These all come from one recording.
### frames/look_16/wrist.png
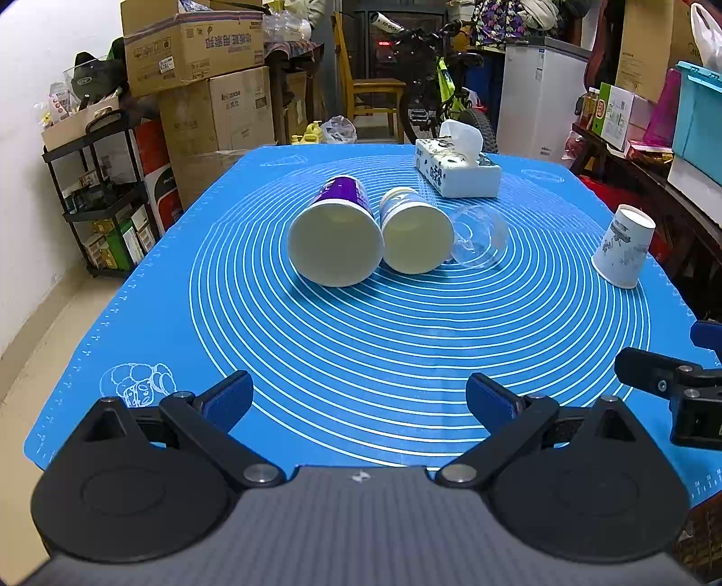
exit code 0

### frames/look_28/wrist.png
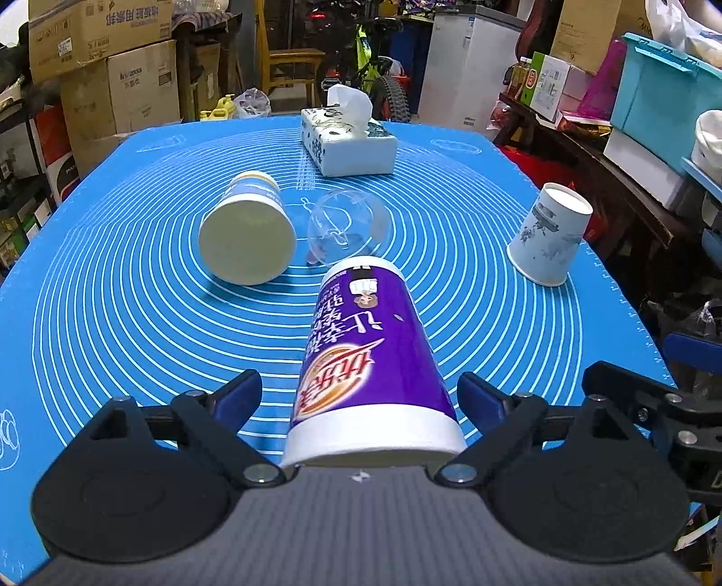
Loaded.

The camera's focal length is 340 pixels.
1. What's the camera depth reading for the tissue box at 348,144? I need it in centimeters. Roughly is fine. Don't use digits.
Thirty-four centimetres
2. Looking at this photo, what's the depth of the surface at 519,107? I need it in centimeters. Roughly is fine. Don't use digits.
Ninety-five centimetres
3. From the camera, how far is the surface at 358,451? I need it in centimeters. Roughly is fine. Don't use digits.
Eight centimetres
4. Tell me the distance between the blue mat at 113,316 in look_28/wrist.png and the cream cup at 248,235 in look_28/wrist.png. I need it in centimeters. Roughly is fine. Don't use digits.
Twelve centimetres
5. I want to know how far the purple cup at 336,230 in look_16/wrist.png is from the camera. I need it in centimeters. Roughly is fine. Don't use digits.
Twenty-seven centimetres
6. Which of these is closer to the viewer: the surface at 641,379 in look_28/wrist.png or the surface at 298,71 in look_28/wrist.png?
The surface at 641,379 in look_28/wrist.png
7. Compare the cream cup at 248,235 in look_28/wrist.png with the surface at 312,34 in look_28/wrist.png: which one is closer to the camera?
The cream cup at 248,235 in look_28/wrist.png
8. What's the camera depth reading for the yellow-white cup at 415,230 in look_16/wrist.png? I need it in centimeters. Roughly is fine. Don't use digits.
Twenty-nine centimetres
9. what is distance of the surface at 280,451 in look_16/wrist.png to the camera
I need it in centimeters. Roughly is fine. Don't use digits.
Eighteen centimetres
